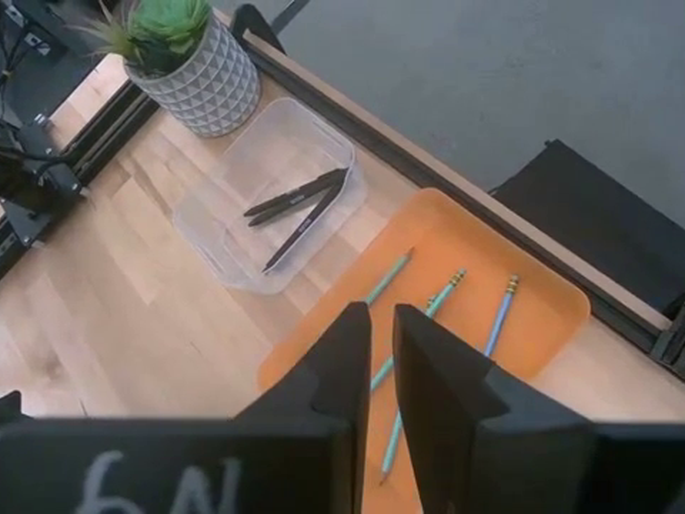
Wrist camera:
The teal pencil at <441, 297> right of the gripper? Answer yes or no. Yes
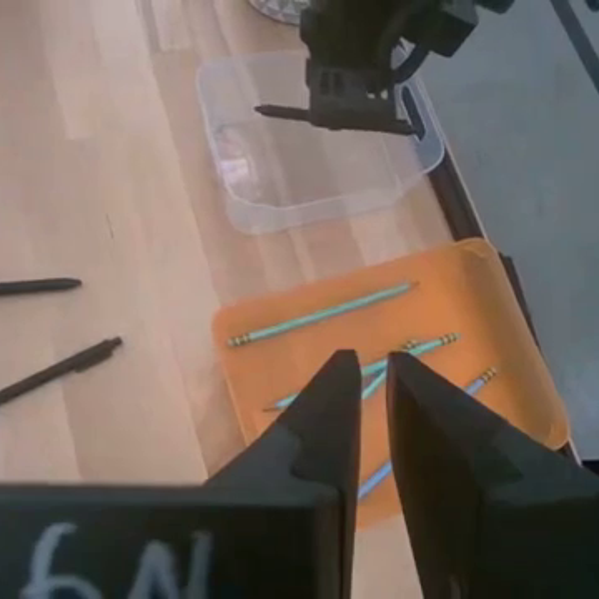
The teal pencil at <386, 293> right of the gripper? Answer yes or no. Yes
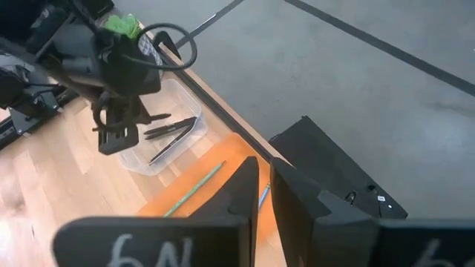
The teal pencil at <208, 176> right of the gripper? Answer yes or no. No
